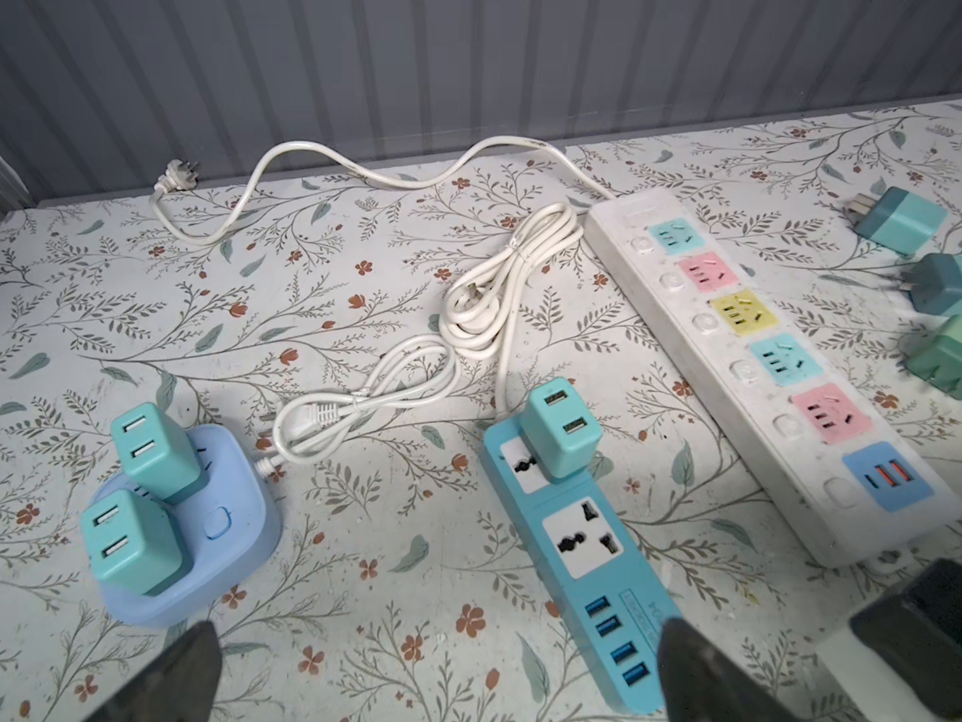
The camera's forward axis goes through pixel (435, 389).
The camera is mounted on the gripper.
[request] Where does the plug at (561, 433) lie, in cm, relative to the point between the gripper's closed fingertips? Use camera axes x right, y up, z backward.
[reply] 6.6, 3.1, -13.8
